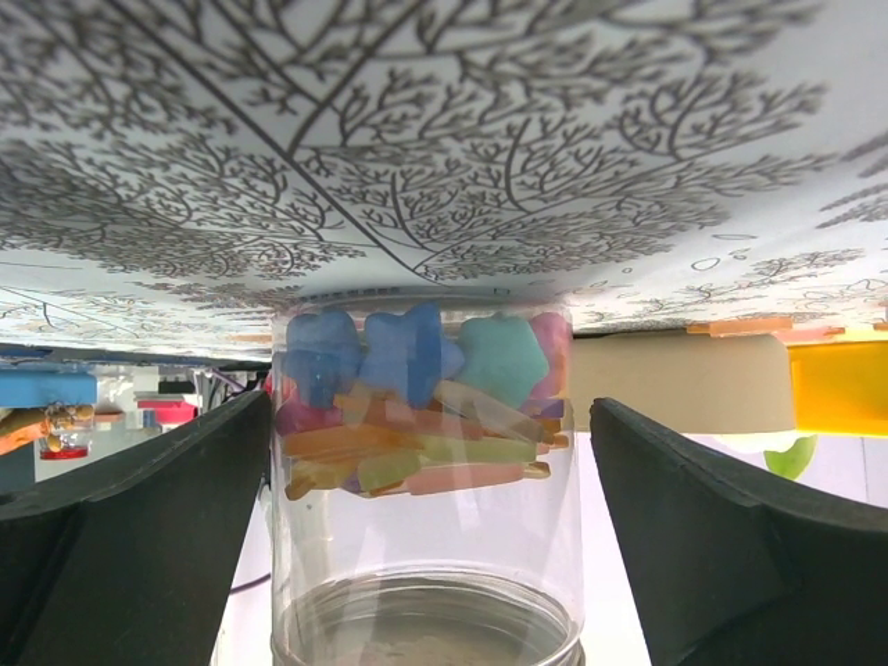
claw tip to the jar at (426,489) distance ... 1.2 inches
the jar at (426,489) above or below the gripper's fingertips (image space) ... below
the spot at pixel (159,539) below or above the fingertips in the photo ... below
